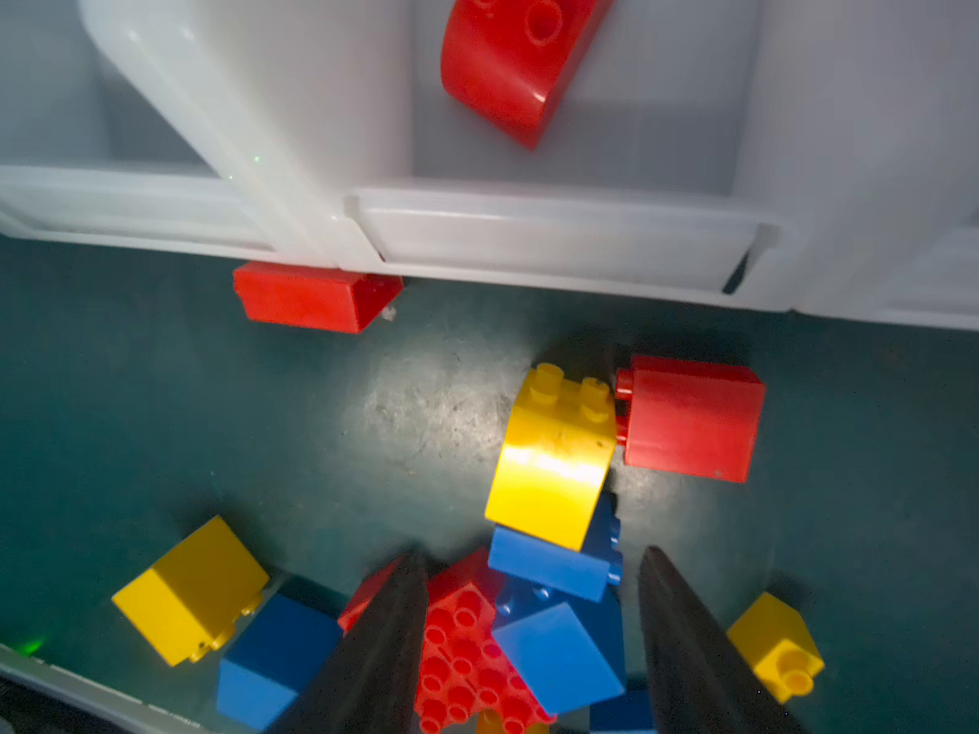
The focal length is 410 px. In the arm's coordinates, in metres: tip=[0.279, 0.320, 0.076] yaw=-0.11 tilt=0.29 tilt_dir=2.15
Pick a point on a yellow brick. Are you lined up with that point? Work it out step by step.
Yellow brick: pixel (184, 602)
Where the gripper would land: (537, 492)
Error right in the image ≈ -0.146 m
Error up in the image ≈ -0.066 m
Image right, in the arm's axes = (cos(yaw), sin(yaw)) = (cos(-0.11), sin(-0.11)) = (0.994, -0.110)
Image up, in the arm's axes = (-sin(yaw), cos(yaw)) = (0.110, 0.994)
Move = error right × image right + error up × image up = -0.146 × (0.994, -0.110) + (-0.066) × (0.110, 0.994) = (-0.152, -0.050) m
Goal = tip + move = (0.279, 0.320) + (-0.152, -0.050) = (0.127, 0.270) m
Distance to move = √((-0.152)² + (-0.050)²) = 0.160 m
Lined up (within 0.02 m)? 0.160 ≥ 0.02, so no
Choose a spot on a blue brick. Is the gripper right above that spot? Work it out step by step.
Blue brick: pixel (522, 556)
Where the gripper would land: (537, 492)
Error right in the image ≈ -0.004 m
Error up in the image ≈ -0.024 m
Image right, in the arm's axes = (cos(yaw), sin(yaw)) = (cos(-0.11), sin(-0.11)) = (0.994, -0.110)
Image up, in the arm's axes = (-sin(yaw), cos(yaw)) = (0.110, 0.994)
Move = error right × image right + error up × image up = -0.004 × (0.994, -0.110) + (-0.024) × (0.110, 0.994) = (-0.007, -0.023) m
Goal = tip + move = (0.279, 0.320) + (-0.007, -0.023) = (0.272, 0.297) m
Distance to move = √((-0.007)² + (-0.023)²) = 0.024 m
Lined up (within 0.02 m)? 0.024 ≥ 0.02, so no
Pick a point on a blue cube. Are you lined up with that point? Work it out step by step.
Blue cube: pixel (555, 633)
Where the gripper would land: (537, 492)
Error right in the image ≈ 0.007 m
Error up in the image ≈ -0.052 m
Image right, in the arm's axes = (cos(yaw), sin(yaw)) = (cos(-0.11), sin(-0.11)) = (0.994, -0.110)
Image up, in the arm's axes = (-sin(yaw), cos(yaw)) = (0.110, 0.994)
Move = error right × image right + error up × image up = 0.007 × (0.994, -0.110) + (-0.052) × (0.110, 0.994) = (0.001, -0.052) m
Goal = tip + move = (0.279, 0.320) + (0.001, -0.052) = (0.280, 0.268) m
Distance to move = √(0.001² + (-0.052)²) = 0.052 m
Lined up (within 0.02 m)? 0.052 ≥ 0.02, so no
